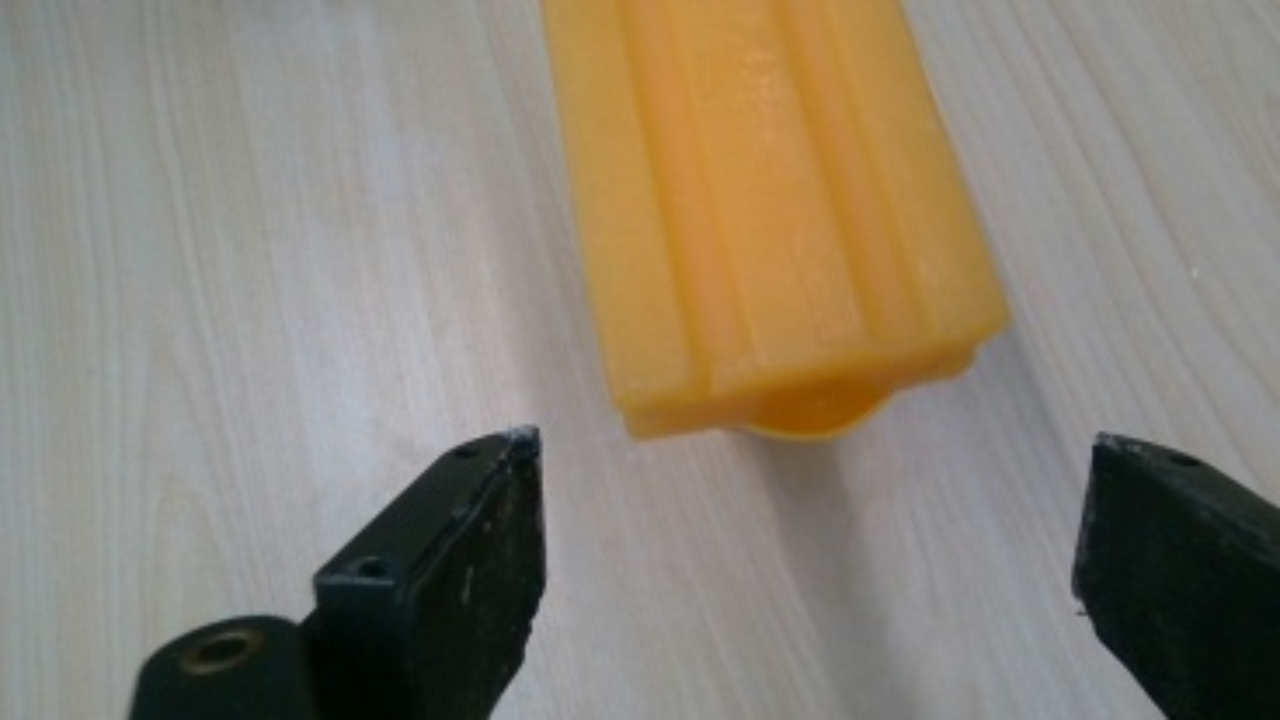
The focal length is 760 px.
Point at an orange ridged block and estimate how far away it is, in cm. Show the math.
Position in the image: (794, 293)
Opposite edges: (584, 236), (958, 173)
Size in the image = √((958 - 584)² + (236 - 173)²) = 379 px
Physical size ≈ 6.9 cm
Distance from the camera = focal length · physical size / size in the image = 760 · 6.9 / 379 = 13.8 cm
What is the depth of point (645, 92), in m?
0.142
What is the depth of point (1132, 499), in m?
0.087
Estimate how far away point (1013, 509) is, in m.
0.208
